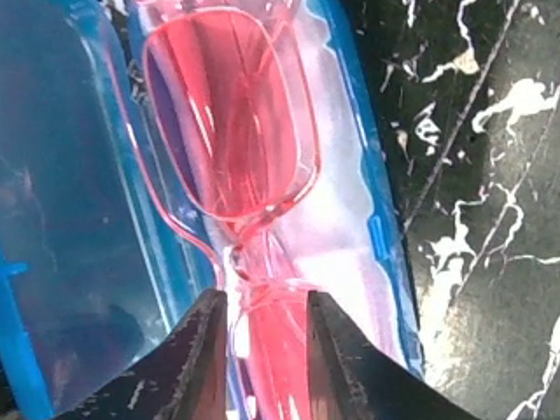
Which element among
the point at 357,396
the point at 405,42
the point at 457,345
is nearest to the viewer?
the point at 357,396

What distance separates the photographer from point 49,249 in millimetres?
158

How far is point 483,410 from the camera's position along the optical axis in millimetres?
209

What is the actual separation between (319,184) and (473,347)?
0.076 meters

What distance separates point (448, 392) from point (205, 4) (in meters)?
0.134

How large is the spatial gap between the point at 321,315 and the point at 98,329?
0.068m

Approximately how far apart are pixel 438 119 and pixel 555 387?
8.8 centimetres

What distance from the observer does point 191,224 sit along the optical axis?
0.186m

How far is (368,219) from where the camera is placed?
172 millimetres

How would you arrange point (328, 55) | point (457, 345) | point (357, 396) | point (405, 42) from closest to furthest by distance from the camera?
1. point (357, 396)
2. point (328, 55)
3. point (405, 42)
4. point (457, 345)

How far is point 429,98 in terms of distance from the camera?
187 millimetres

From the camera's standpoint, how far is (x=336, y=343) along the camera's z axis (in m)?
0.110

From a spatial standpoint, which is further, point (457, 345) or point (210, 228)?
point (457, 345)

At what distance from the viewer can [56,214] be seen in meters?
0.162

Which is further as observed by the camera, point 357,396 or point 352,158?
point 352,158

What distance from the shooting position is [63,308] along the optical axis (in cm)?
15.9

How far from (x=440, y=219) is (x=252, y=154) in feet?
0.199

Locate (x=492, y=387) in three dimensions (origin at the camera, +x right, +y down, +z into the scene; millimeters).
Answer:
(64, 54, 206)

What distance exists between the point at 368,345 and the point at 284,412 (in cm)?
8.4

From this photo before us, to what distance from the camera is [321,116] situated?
16.6 centimetres

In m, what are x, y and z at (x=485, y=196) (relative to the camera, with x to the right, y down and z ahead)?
(0.057, -0.004, 0.191)

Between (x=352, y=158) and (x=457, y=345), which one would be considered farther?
(x=457, y=345)

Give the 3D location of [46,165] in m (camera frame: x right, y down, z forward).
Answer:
(-0.055, -0.010, 0.161)
